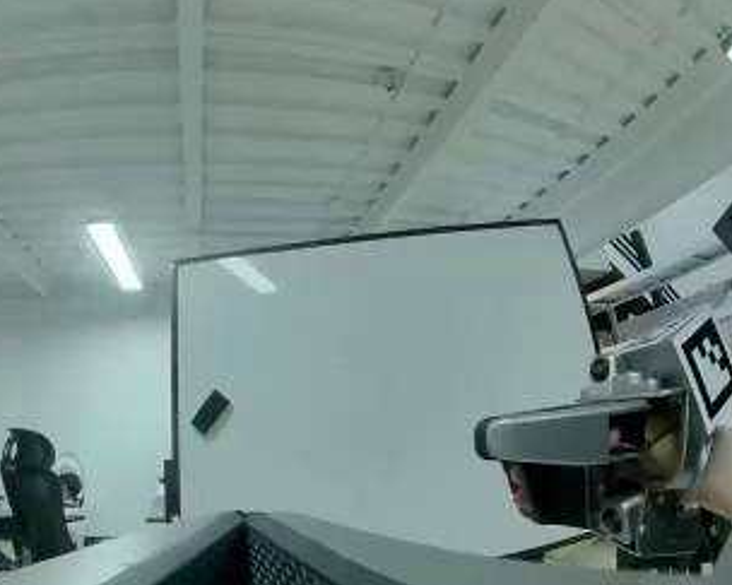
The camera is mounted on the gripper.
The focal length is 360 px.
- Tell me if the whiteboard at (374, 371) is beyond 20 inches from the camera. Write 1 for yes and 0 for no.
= 1
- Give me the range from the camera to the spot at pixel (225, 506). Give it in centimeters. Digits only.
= 75.9
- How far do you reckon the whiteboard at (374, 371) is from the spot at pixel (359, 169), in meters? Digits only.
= 2.112
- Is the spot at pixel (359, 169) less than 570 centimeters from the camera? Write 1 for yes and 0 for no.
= 1
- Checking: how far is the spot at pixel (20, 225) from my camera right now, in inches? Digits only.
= 83.9
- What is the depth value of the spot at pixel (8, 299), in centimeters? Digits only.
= 278.1
